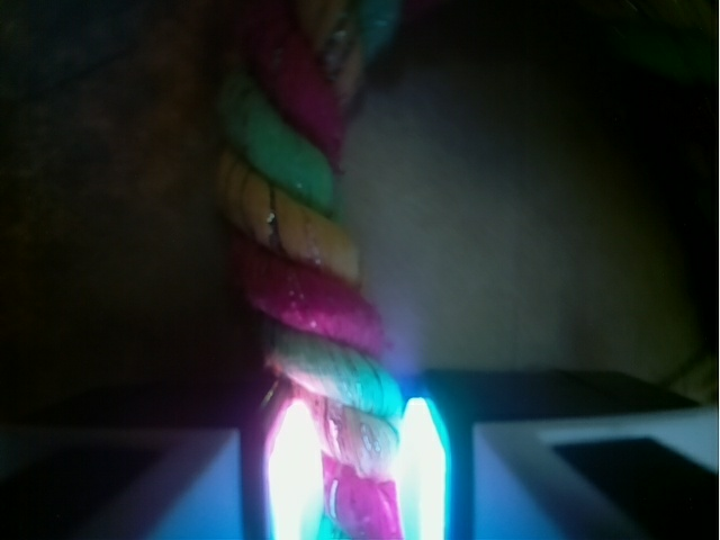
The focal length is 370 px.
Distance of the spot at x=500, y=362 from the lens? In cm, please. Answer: About 7.1 cm from the camera.
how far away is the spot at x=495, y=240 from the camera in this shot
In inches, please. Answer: Roughly 2.8 in.
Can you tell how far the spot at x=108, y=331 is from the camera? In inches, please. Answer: Looks like 2.6 in.
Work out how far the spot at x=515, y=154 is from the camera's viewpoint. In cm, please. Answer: The camera is 7.3 cm from the spot at x=515, y=154.
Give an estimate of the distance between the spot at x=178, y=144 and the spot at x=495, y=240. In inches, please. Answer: Around 2.5 in, point to point.
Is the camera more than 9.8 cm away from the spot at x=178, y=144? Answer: No.
